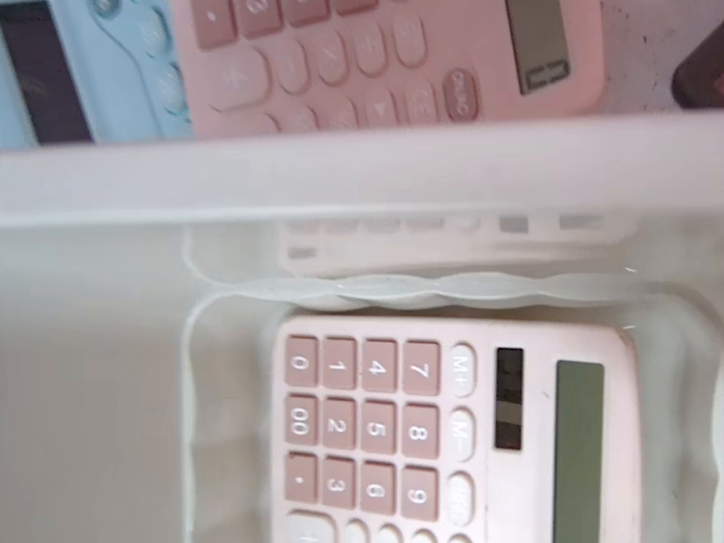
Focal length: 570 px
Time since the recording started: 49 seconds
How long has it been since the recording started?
It has been 49 seconds since the recording started.
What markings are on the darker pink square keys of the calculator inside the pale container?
They are marked with white numbers and a decimal point.
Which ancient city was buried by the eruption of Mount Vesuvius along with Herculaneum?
Pompeii was buried by the eruption along with Herculaneum.
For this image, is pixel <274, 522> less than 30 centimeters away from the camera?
Yes
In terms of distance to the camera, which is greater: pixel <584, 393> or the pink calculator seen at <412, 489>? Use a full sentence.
Depth comparison of pixel <584, 393> and the pink calculator seen at <412, 489>: the farther is the pink calculator seen at <412, 489>.
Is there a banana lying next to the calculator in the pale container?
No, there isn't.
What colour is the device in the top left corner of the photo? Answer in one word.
Blue
